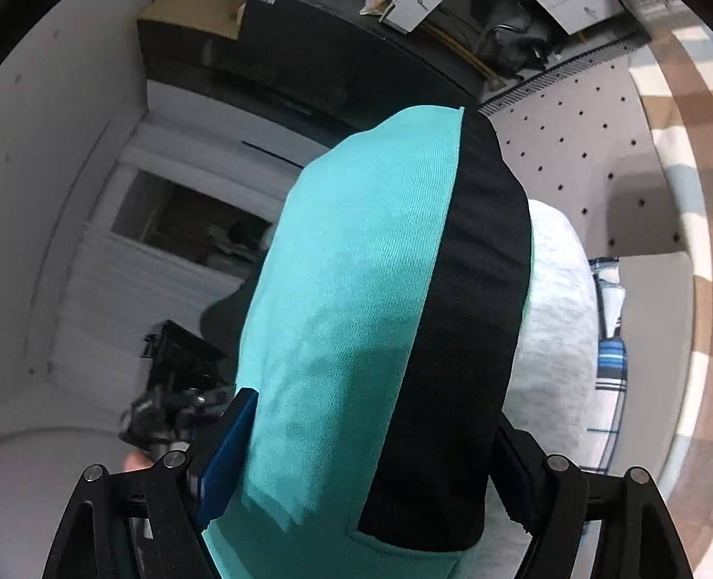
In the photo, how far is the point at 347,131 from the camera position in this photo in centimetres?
186.7

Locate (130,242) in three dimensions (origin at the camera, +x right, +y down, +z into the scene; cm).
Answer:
(-181.7, -40.7, 202.5)

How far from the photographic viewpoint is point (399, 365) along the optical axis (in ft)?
0.275

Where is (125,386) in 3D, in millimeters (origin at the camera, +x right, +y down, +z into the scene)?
(-1936, 770, 1993)

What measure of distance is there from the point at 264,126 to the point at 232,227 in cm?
148.5

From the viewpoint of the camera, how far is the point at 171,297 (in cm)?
218.8

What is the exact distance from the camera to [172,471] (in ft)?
0.203

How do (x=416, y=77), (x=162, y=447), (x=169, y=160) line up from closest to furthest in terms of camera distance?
(x=162, y=447)
(x=416, y=77)
(x=169, y=160)

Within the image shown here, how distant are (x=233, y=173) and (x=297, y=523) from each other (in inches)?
102.00

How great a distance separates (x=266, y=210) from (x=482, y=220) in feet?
8.109

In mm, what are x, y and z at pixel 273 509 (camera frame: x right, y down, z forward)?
(-26, 67, 77)

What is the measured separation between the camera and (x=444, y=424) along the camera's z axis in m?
0.080

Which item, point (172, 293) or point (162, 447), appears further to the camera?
point (172, 293)

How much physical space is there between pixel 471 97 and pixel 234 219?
8.763ft

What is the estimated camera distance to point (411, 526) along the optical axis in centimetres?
7.2

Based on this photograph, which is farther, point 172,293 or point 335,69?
point 172,293

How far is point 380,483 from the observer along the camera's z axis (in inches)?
2.98

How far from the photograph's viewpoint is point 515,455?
73 mm

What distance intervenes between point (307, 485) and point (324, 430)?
17mm

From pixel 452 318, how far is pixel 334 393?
0.040 m

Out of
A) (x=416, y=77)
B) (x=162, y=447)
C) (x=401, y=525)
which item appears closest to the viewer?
(x=401, y=525)

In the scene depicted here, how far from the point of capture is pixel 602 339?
15.6cm
